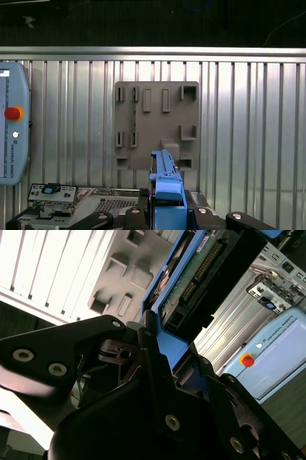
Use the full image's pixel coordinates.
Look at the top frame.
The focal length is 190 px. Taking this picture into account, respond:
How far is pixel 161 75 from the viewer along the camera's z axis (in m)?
0.47

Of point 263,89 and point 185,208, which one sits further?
point 263,89

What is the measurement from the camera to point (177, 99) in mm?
463

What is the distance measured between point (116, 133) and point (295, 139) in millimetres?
442

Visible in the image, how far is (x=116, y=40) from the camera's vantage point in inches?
51.50

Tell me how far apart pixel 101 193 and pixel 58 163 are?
0.479 feet

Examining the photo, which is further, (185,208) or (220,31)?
(220,31)

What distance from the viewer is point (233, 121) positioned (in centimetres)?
47.0

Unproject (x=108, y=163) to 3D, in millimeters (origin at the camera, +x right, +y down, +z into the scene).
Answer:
(-113, 117, 480)

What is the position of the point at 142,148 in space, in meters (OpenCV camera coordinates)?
(-0.026, 0.076, 0.465)

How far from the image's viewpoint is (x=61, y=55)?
0.48 meters

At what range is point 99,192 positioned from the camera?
1.446 ft

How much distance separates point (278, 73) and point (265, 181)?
0.893 ft

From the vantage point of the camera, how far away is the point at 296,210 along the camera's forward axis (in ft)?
1.53

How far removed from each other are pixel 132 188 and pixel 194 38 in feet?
3.72

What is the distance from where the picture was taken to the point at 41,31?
132.9 centimetres

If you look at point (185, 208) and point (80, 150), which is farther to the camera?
point (80, 150)
